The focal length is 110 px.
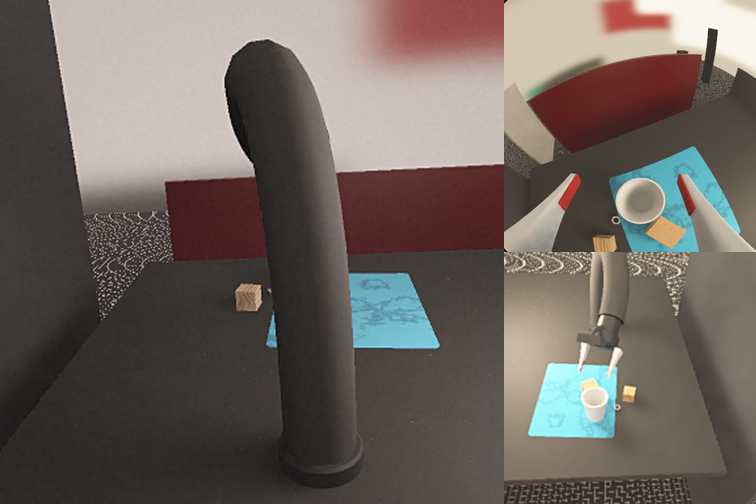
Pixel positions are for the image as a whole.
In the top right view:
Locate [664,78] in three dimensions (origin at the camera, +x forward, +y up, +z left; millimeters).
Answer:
(610, 288, -206)

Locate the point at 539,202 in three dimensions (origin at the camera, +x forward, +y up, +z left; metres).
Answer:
(0.209, -0.239, 0.290)

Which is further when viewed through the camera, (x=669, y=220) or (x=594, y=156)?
(x=594, y=156)

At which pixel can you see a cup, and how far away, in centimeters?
[640, 200], 21.0 centimeters

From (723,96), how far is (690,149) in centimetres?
41.1

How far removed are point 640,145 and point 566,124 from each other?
491 mm

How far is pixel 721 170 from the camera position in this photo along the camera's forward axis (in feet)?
0.708

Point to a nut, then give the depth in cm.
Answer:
(614, 221), 17.9 cm

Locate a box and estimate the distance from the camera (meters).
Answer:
(665, 231), 0.127 meters

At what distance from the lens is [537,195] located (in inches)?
8.83

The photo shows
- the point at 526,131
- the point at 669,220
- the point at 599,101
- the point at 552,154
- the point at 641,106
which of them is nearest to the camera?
the point at 669,220

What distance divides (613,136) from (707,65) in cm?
265.5

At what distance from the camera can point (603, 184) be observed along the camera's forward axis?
0.252m

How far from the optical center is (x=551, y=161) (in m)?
0.310

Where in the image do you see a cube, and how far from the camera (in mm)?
(605,243), 126 mm

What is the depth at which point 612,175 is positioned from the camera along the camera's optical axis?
0.870 ft

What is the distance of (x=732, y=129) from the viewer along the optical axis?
289 millimetres

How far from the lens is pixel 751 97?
320 millimetres

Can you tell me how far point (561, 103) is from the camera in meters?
0.490

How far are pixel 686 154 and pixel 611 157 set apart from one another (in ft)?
0.691

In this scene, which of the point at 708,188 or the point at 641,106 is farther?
the point at 641,106
